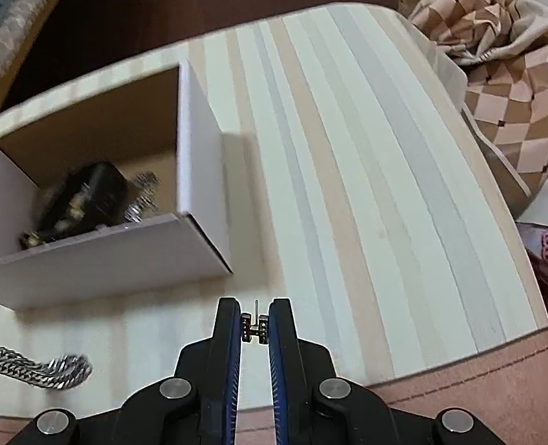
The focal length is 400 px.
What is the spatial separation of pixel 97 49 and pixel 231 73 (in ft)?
4.23

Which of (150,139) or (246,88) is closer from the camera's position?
(150,139)

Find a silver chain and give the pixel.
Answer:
(34,367)

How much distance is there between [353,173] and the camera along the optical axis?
0.822 feet

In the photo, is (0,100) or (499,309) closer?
(499,309)

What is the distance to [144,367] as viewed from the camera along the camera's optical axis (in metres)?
0.21

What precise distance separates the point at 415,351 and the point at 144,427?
0.16m

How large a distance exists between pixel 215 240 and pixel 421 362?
0.412 feet

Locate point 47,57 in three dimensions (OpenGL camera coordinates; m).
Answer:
(-0.975, 0.714, -1.413)

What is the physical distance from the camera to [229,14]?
4.013 ft

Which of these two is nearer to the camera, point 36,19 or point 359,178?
point 359,178

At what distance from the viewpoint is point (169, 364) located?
21.1cm

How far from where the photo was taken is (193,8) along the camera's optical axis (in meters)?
1.31

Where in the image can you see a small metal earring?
[257,330]

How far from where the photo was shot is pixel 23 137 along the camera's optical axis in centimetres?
25.8

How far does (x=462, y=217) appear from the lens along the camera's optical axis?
0.22m

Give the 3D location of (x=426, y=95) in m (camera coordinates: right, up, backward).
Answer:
(0.116, 0.094, -0.273)

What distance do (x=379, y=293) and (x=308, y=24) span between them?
26.5cm

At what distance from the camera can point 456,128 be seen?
25.2 cm
